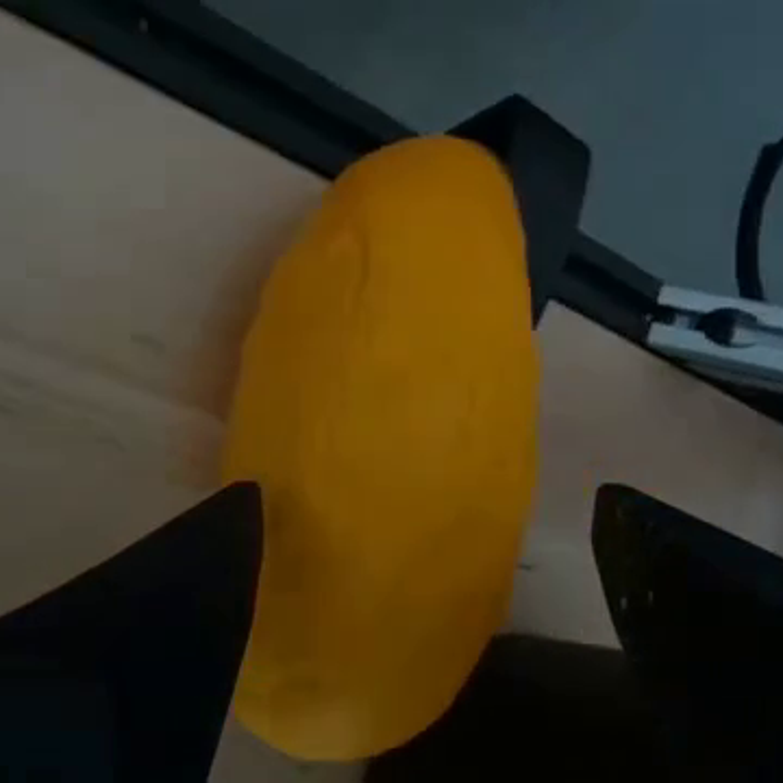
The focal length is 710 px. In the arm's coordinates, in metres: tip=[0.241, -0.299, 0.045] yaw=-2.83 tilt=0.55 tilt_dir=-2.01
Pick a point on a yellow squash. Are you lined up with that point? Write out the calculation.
Yellow squash: at (386, 394)
Where the gripper would land: (437, 518)
Gap right in the picture ≈ -0.008 m
Gap up in the picture ≈ 0.020 m
Picture right, in the arm's axes = (cos(yaw), sin(yaw)) = (cos(-2.83), sin(-2.83)) = (-0.952, -0.307)
Picture up, in the arm's axes = (-sin(yaw), cos(yaw)) = (0.307, -0.952)
Move = gap right × picture right + gap up × picture up = -0.008 × (-0.952, -0.307) + 0.020 × (0.307, -0.952) = (0.014, -0.017) m
Goal = tip + move = (0.241, -0.299) + (0.014, -0.017) = (0.255, -0.316) m
Distance to move = √(0.014² + (-0.017)²) = 0.022 m
Lined up (within 0.02 m)? 0.022 ≥ 0.02, so no
